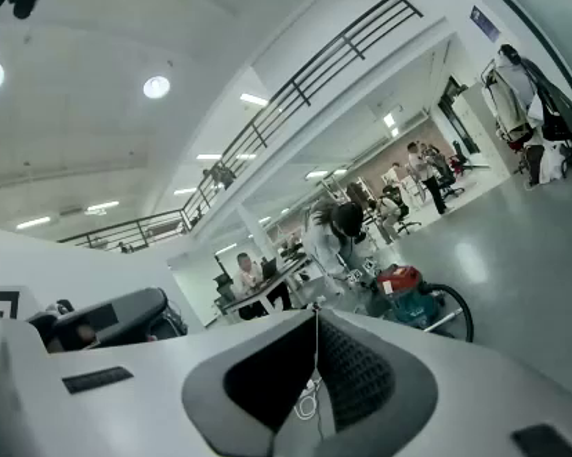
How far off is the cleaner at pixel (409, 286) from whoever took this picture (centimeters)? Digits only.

116

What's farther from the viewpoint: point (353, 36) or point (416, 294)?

point (353, 36)

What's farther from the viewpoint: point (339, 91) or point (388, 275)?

point (339, 91)

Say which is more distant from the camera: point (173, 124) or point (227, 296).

point (173, 124)

